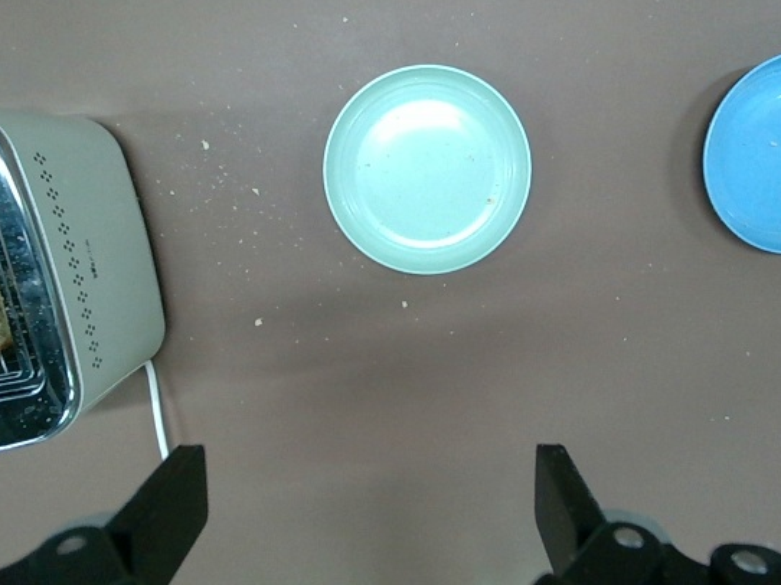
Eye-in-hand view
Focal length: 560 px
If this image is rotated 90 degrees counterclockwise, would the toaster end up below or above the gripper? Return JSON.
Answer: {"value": "below"}
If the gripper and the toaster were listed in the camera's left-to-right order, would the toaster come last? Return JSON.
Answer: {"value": "no"}
